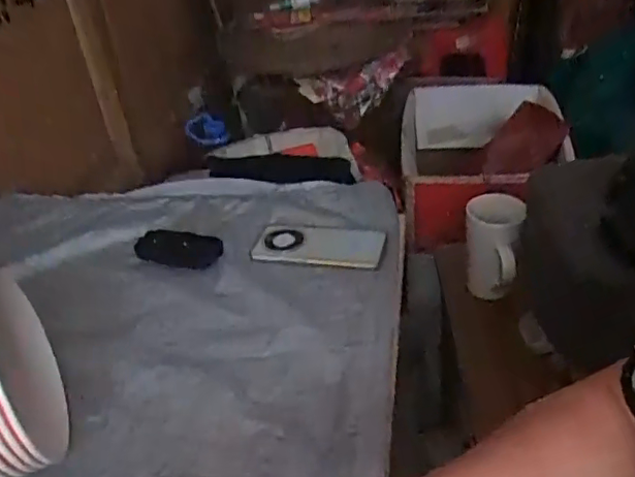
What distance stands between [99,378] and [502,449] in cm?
39.6

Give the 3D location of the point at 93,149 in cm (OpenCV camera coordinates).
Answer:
(-49.1, -19.6, 130.9)

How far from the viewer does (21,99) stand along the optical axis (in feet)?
3.71

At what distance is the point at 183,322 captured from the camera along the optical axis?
63.9cm

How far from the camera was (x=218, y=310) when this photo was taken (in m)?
0.65

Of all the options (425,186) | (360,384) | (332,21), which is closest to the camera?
(360,384)

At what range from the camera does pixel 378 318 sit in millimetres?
618

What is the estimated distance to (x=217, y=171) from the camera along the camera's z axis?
1.24 metres

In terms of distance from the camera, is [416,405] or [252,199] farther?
[416,405]

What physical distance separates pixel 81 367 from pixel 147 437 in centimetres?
11.4

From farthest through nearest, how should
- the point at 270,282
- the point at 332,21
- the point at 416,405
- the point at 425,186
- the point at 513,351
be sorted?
the point at 332,21, the point at 425,186, the point at 416,405, the point at 513,351, the point at 270,282

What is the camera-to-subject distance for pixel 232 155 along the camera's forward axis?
128.0 cm

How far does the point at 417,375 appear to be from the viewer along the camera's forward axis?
1152 mm

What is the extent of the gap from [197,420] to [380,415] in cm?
16.2

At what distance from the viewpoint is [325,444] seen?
1.645ft

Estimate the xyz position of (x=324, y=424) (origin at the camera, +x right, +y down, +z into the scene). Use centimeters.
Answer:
(0.6, 16.3, 51.7)

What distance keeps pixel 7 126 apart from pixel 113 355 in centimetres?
81.4

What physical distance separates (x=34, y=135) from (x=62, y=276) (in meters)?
0.65

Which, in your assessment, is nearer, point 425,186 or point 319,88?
point 425,186

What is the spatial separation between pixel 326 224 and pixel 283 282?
129 mm

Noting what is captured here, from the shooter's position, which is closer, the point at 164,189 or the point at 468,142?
the point at 164,189

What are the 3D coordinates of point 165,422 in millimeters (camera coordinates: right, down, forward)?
(-135, 164, 529)

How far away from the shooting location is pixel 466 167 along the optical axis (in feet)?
6.12
